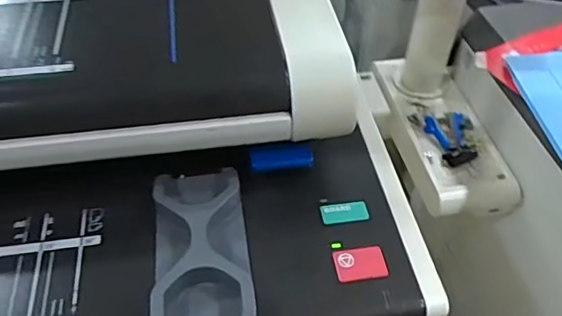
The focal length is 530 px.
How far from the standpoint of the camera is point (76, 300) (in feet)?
1.093

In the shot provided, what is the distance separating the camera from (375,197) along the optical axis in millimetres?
384

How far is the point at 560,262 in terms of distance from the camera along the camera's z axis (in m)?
0.608

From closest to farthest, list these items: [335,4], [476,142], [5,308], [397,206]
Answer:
[5,308], [397,206], [476,142], [335,4]

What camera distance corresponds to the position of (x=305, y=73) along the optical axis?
0.339 metres

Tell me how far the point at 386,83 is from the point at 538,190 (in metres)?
0.265

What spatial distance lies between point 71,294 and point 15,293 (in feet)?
0.118

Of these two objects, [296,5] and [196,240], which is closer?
[196,240]

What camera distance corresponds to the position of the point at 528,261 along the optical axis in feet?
2.148

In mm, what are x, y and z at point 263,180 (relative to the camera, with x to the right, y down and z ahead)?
(-13, 16, 386)

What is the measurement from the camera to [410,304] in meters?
0.328

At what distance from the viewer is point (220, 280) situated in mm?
332

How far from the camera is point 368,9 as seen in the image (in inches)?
40.86

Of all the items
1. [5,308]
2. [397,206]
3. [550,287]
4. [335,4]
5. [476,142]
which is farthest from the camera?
[335,4]

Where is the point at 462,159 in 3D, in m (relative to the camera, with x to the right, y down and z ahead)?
(0.233, 0.001, 0.679)

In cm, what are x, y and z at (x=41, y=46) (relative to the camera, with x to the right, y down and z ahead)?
(-16.1, -7.5, 35.6)

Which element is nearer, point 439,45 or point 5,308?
point 5,308

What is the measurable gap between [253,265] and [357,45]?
32.82 inches

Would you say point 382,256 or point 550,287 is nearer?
point 382,256

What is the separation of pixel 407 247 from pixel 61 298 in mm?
226

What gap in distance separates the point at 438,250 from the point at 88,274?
69.1cm

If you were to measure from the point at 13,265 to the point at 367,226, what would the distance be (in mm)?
239

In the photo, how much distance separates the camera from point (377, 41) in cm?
102.1
